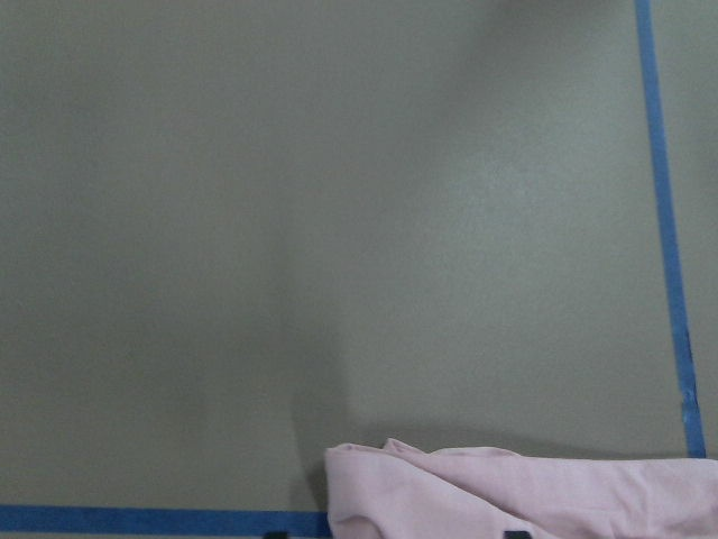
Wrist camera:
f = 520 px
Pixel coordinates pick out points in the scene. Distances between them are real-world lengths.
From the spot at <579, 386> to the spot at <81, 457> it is 22 cm.
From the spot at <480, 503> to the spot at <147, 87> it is 25 cm.
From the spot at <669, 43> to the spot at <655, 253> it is 14 cm.
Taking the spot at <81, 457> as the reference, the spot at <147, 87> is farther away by 5 cm.
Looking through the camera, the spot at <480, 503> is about 23 cm away.
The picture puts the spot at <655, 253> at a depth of 28 cm.
